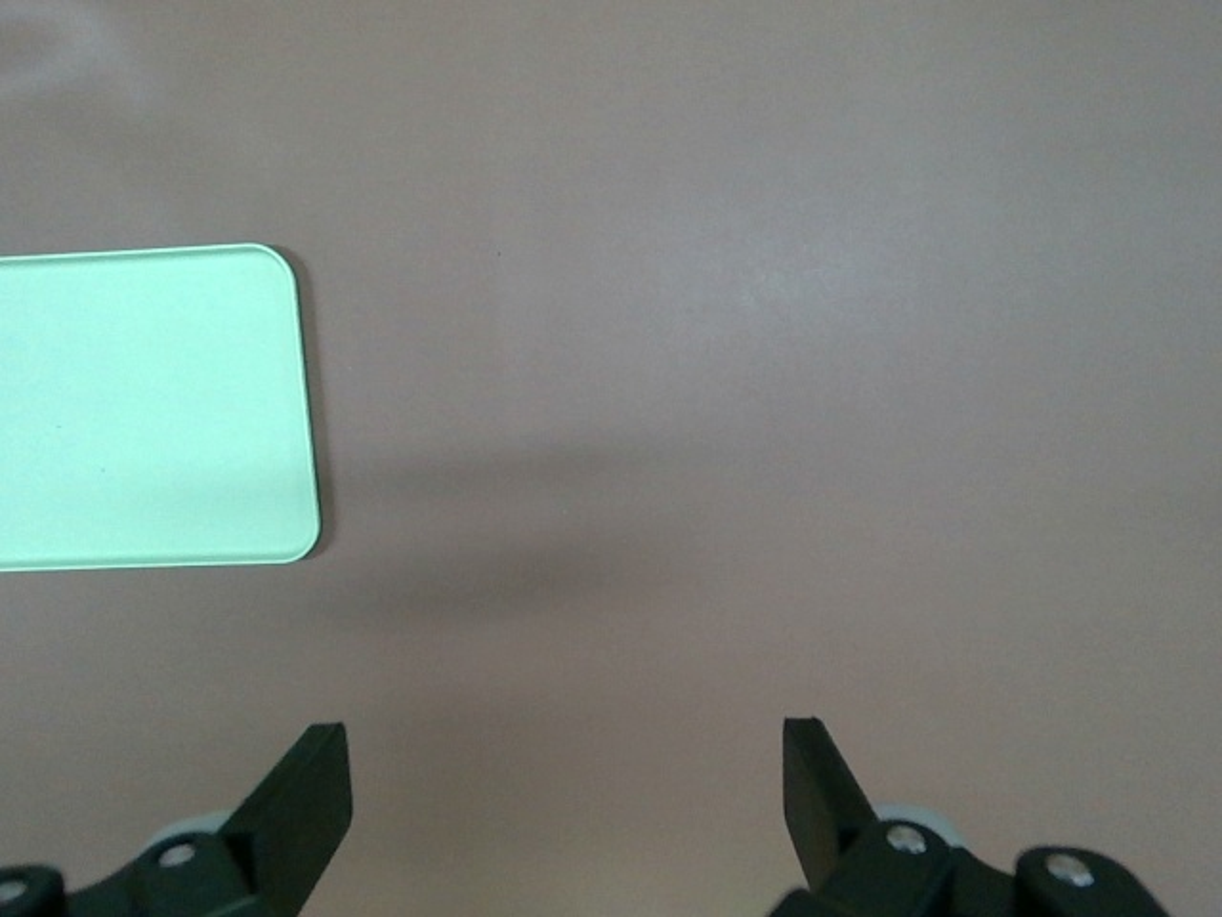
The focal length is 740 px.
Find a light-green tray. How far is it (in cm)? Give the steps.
Pixel: (155, 409)
Endpoints: (151, 251), (160, 564)
Span in the image = √((160 − 151)² + (564 − 251)²) = 313 px
Physical span ≈ 26.7 cm
Depth = focal length × physical span / span in the image = 740 × 26.7 / 313 = 63.1 cm
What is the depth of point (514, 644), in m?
0.639
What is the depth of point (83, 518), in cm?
63.9
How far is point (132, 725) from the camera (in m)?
0.670
